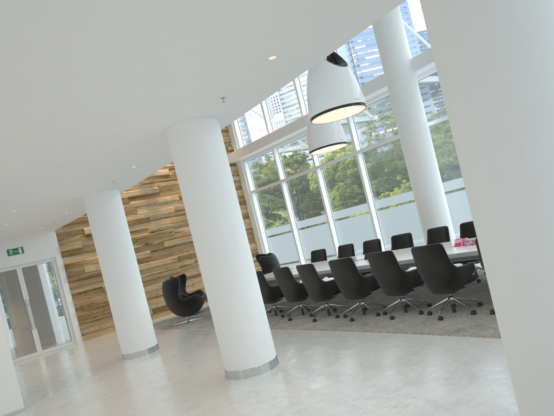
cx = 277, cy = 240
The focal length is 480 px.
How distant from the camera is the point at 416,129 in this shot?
34.3ft

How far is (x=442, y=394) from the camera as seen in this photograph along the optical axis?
3813 millimetres

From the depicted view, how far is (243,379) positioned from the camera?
559cm

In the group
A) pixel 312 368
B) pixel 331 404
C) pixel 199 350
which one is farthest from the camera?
pixel 199 350

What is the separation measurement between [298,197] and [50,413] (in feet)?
33.1

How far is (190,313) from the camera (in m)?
11.5

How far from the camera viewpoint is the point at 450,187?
36.0ft

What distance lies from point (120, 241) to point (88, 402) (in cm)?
321

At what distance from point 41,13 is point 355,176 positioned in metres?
10.9

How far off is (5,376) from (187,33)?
18.2ft

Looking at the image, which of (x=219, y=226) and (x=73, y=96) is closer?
(x=73, y=96)

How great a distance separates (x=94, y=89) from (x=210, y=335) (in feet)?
19.5

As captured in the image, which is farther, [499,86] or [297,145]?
[297,145]

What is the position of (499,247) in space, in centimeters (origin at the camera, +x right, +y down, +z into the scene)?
(121, 4, 260)

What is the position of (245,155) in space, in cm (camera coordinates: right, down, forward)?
(-101, -278, 1553)

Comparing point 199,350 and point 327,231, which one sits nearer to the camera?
point 199,350

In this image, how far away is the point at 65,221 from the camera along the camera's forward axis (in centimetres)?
1167

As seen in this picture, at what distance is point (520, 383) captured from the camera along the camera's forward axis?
2702mm

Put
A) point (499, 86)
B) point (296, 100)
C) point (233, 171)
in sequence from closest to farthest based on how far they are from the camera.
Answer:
1. point (499, 86)
2. point (296, 100)
3. point (233, 171)

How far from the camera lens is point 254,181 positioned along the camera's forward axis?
53.6 ft

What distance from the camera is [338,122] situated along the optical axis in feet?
33.8

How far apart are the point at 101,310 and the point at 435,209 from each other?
30.1 ft

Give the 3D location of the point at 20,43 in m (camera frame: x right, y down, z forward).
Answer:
(-1.62, -1.25, 3.02)
